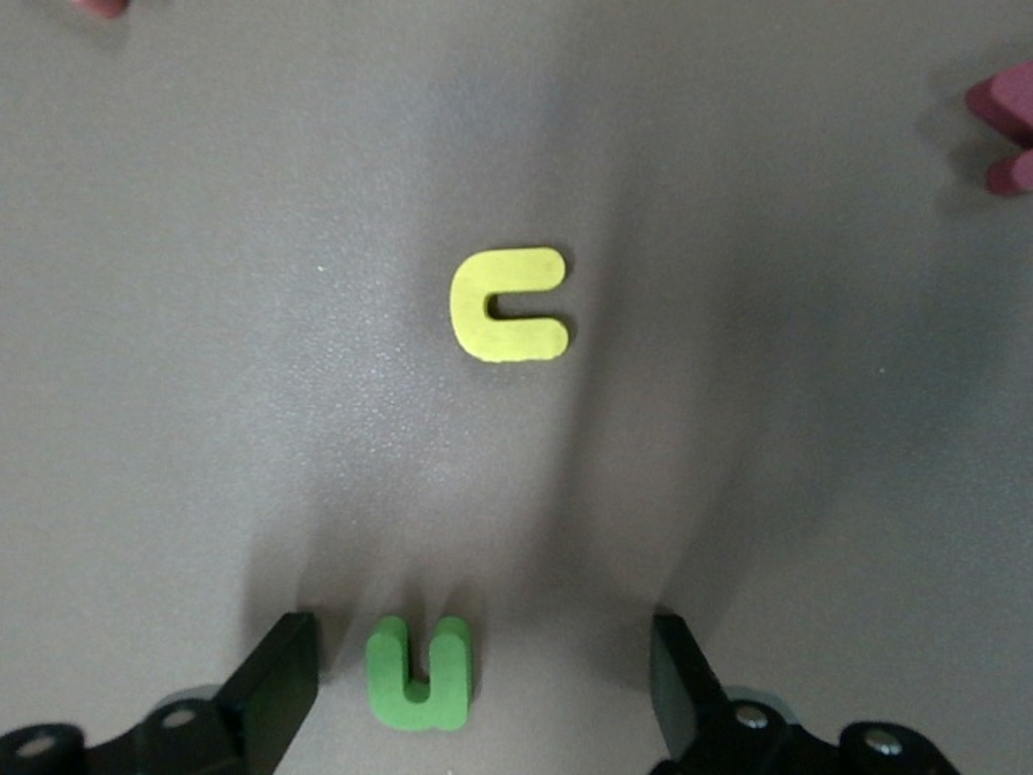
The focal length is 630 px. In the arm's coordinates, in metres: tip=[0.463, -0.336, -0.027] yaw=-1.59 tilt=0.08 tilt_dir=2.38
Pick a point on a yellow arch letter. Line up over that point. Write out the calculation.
Yellow arch letter: at (525, 270)
Where the gripper would land: (482, 631)
Offset right in the picture ≈ 0.014 m
Offset up in the picture ≈ 0.092 m
Picture right, in the arm's axes = (cos(yaw), sin(yaw)) = (cos(-1.59), sin(-1.59)) = (-0.019, -1.000)
Picture up, in the arm's axes = (-sin(yaw), cos(yaw)) = (1.000, -0.019)
Move = offset right × picture right + offset up × picture up = 0.014 × (-0.019, -1.000) + 0.092 × (1.000, -0.019) = (0.092, -0.016) m
Goal = tip + move = (0.463, -0.336) + (0.092, -0.016) = (0.555, -0.352) m
Length of the move = √(0.092² + (-0.016)²) = 0.093 m
Lined up before the move (within 0.02 m)? 0.093 ≥ 0.02, so no
